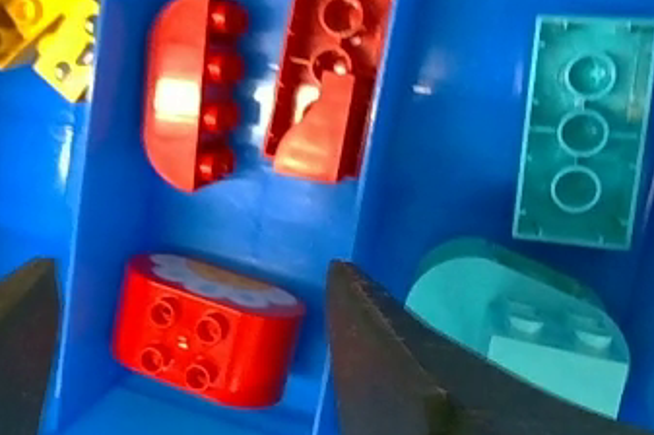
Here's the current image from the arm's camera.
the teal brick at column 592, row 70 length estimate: 2.5 inches
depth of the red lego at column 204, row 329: 9.4 inches
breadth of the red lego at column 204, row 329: 2.3 inches
